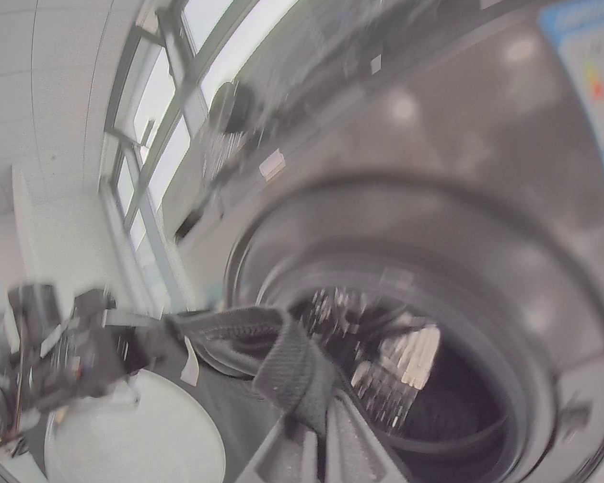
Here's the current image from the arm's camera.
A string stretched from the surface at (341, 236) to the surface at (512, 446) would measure 22.4cm.
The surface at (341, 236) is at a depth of 19.0cm.
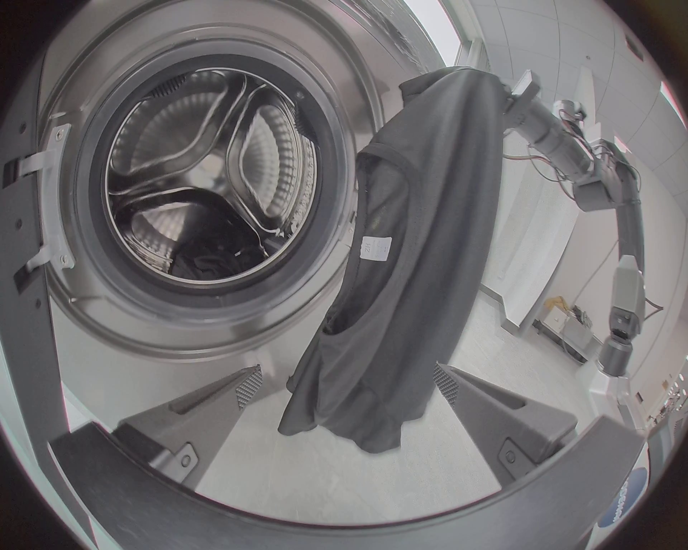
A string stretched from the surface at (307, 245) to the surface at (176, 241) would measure 35.2cm.
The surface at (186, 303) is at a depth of 19.3cm.
